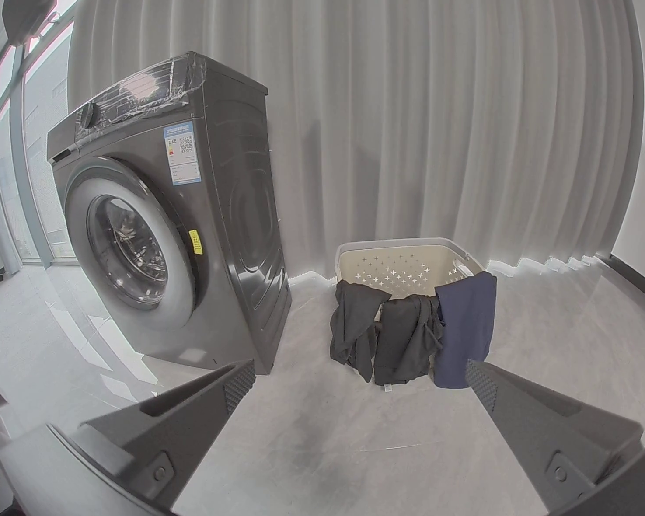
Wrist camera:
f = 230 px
Guess how far the point at (450, 246) is from the lens.
about 650 mm
Tell which is farther away: the point at (517, 171) or the point at (395, 315).
the point at (517, 171)
Estimate the distance from the camera to the point at (543, 152).
about 696 mm
Check if the point at (553, 226) is closer to camera than the point at (483, 88). (Y/N)
N
what depth is the point at (501, 385) at
about 66 mm
What distance is there between the point at (450, 246) and the point at (501, 385)?
about 677 mm
